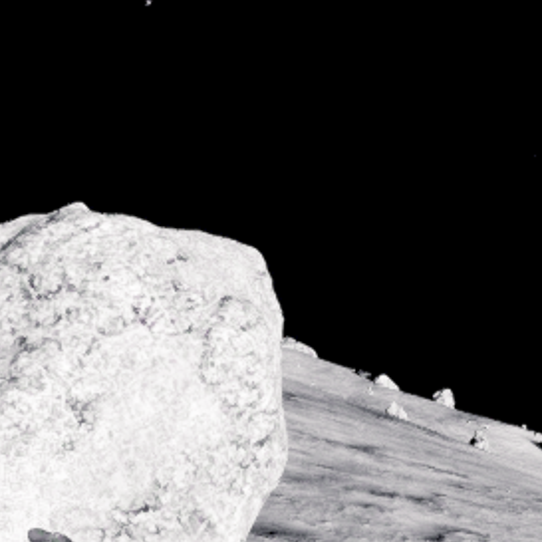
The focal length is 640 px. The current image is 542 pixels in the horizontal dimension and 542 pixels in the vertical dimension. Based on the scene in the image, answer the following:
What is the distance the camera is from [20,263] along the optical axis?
128 centimetres

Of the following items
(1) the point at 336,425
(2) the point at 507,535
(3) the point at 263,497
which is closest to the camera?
(3) the point at 263,497

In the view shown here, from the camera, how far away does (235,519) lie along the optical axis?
1234 millimetres

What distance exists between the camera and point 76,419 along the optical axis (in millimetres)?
1116

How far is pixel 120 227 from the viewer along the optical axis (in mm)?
1350

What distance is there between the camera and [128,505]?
3.63 feet

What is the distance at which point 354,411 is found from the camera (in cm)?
2048

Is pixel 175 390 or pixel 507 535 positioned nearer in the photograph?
pixel 175 390

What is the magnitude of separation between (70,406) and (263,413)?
1.31 feet

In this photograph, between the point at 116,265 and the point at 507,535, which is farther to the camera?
the point at 507,535

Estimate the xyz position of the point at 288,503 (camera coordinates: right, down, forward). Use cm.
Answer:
(25, 280, 747)

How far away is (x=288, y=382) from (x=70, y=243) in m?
23.4

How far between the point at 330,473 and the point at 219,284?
8846mm

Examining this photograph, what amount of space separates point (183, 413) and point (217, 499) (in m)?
0.18

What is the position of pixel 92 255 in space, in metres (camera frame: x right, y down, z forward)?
(-0.32, -0.02, 1.28)

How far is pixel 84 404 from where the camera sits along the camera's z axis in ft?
3.73

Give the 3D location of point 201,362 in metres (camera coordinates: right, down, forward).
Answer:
(-0.12, 0.19, 1.29)

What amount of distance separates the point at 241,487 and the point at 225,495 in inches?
1.6

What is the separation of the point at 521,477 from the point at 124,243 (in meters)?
16.5

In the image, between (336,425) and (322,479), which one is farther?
(336,425)

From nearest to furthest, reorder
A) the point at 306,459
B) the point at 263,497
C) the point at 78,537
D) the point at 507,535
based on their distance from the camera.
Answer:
the point at 78,537
the point at 263,497
the point at 507,535
the point at 306,459

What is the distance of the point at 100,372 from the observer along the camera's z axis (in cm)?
117

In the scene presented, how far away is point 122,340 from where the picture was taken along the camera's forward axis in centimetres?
122
